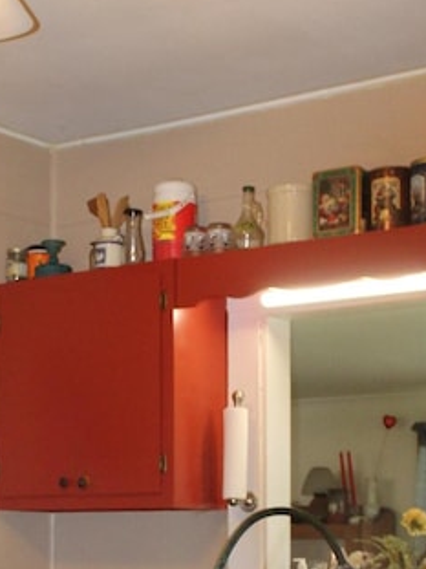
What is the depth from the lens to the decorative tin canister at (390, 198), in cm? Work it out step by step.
Edges: (387, 166), (387, 231)
Actual size parallel to the image plane ≈ 17.6 cm
Size in the image = 231 − 166 = 65 px
Focal length ≈ 1380 px
Distance = focal length × actual size ÷ size in the image = 1380 × 17.6 ÷ 65 = 373.7 cm
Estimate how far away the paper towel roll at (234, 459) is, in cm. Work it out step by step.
Edges: (235, 401), (235, 504)
Actual size parallel to the image plane ≈ 30.4 cm
Size in the image = 504 − 401 = 103 px
Distance = focal length × actual size ÷ size in the image = 1380 × 30.4 ÷ 103 = 407.3 cm
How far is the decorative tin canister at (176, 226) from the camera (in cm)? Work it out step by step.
Edges: (174, 180), (174, 259)
Actual size parallel to the image plane ≈ 23.9 cm
Size in the image = 259 − 180 = 79 px
Distance = focal length × actual size ÷ size in the image = 1380 × 23.9 ÷ 79 = 417.5 cm
